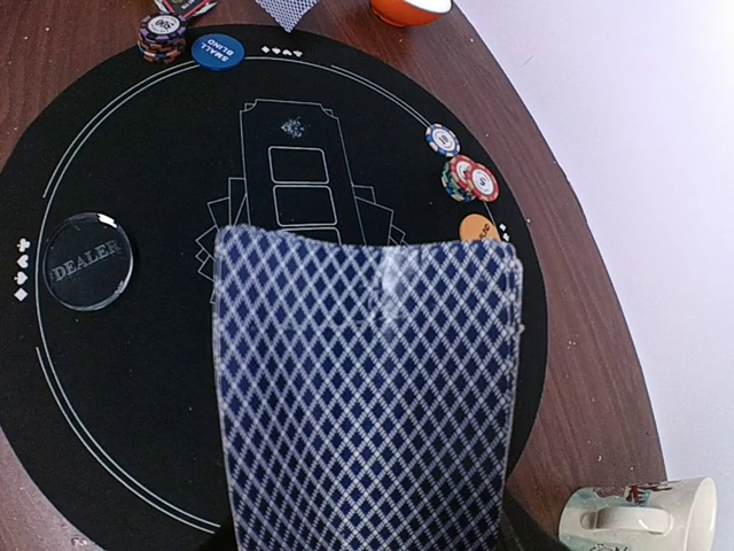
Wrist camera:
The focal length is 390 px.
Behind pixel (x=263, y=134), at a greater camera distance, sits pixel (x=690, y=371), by 99 mm.
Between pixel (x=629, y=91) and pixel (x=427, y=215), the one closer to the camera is pixel (x=427, y=215).
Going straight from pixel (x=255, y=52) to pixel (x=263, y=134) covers 101 mm.
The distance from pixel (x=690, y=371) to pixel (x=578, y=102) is 392 mm.
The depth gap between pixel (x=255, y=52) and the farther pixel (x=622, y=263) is 140 mm.
